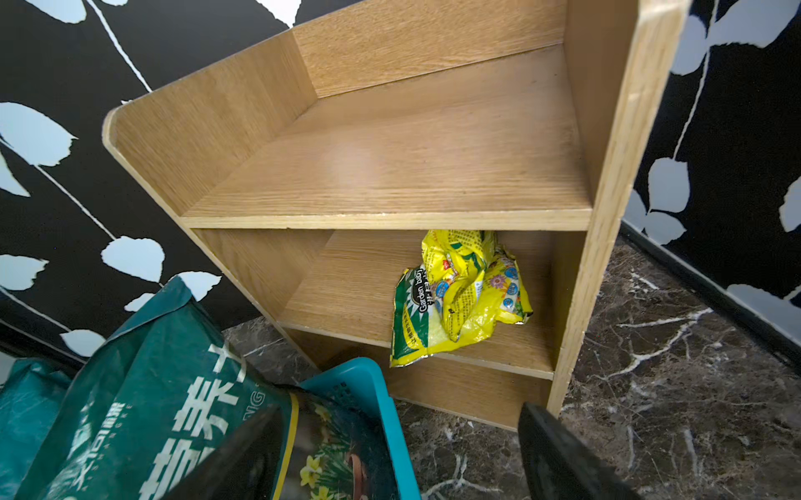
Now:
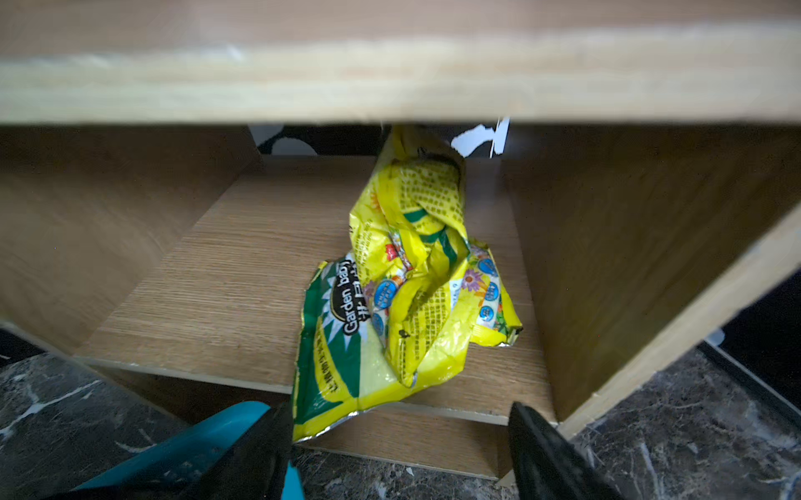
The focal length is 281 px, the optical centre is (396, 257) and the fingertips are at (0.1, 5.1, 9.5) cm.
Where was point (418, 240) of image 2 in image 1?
[461, 258]
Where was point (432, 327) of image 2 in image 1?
[466, 307]
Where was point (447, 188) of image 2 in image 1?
[473, 231]
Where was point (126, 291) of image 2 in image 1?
[295, 287]
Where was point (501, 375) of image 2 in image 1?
[520, 343]
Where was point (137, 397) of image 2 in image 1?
[300, 351]
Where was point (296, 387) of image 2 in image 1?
[393, 341]
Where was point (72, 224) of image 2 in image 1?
[276, 250]
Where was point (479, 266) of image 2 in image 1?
[505, 272]
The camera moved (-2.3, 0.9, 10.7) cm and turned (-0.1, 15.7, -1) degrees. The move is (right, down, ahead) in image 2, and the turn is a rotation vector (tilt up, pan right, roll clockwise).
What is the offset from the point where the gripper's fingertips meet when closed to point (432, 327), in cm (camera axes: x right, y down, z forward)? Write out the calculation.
In image 1: (466, 307)
Lens distortion: small
With the camera's turn undone = (466, 307) rotated by (0.1, -15.7, 1) degrees = (387, 306)
Shift in x = 387 − 432 = -45 px
Pixels from centre = 387 − 396 = -9 px
Depth = (focal length × move right − pixels from centre × move ahead) / shift = (281 × (-2.3) − (-9) × 10.7) / (-45) = (-646.3 − (-96.3)) / (-45) = -550 / (-45) = 12.2 cm
Right of the camera ≈ 1.6 cm
Down from the camera ≈ 2.8 cm
Offset = (right, down, depth) − fingertips = (1.6, 2.8, 12.2) − (0.1, 5.1, 9.5) = (1.5, -2.3, 2.7) cm
Between the fingers? no
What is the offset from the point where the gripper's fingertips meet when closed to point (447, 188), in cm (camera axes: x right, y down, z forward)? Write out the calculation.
In image 1: (473, 231)
Lens distortion: small
With the camera's turn undone = (473, 231) rotated by (0.1, -15.7, 1) degrees = (395, 232)
Shift in x = 395 − 447 = -52 px
Pixels from centre = 395 − 396 = -1 px
Depth = (focal length × move right − pixels from centre × move ahead) / shift = (281 × (-2.3) − (-1) × 10.7) / (-52) = (-646.3 − (-10.7)) / (-52) = -635.6 / (-52) = 12.2 cm
Right of the camera ≈ 2.2 cm
Down from the camera ≈ -2.8 cm
Offset = (right, down, depth) − fingertips = (2.2, -2.8, 12.2) − (0.1, 5.1, 9.5) = (2.1, -7.9, 2.7) cm
Between the fingers? no
